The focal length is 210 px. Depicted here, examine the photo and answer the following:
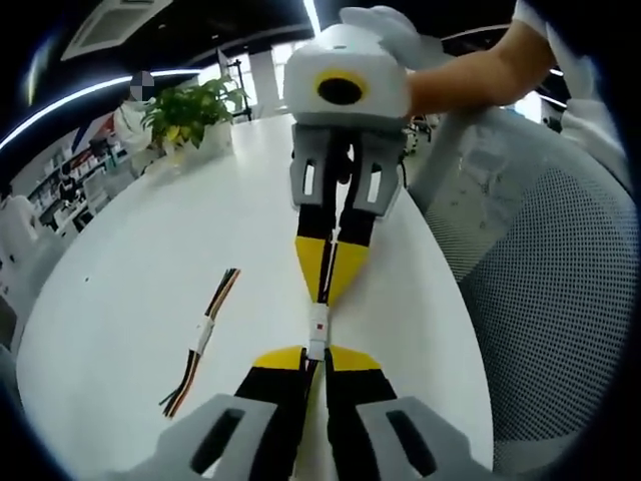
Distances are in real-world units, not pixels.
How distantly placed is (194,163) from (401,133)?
70.0cm

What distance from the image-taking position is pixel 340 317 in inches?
6.23

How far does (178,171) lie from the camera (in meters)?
0.590

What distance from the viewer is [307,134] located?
0.137 meters

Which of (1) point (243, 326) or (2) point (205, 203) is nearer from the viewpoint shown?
(1) point (243, 326)

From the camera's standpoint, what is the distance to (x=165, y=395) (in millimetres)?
107

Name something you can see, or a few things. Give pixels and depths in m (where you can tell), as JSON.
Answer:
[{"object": "white table", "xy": [150, 301], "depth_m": 0.185}, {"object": "spare cable", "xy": [203, 339]}, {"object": "potted plant", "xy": [190, 110], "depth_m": 0.467}, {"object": "mesh chair", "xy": [541, 301]}]

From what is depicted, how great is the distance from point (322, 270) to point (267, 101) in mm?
5320

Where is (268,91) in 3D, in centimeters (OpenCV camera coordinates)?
(-116.2, -366.7, 386.3)

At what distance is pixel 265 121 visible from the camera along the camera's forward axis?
1.243 meters

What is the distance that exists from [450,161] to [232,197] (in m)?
0.352

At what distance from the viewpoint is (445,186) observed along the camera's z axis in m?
0.247

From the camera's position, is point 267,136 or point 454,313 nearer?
point 454,313

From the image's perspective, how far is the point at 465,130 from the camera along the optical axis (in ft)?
0.638

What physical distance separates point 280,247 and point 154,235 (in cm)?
26.1

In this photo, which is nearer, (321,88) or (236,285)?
(321,88)

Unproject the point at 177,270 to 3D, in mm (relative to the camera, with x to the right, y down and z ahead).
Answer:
(-175, 27, 221)

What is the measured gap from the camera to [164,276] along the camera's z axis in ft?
0.704
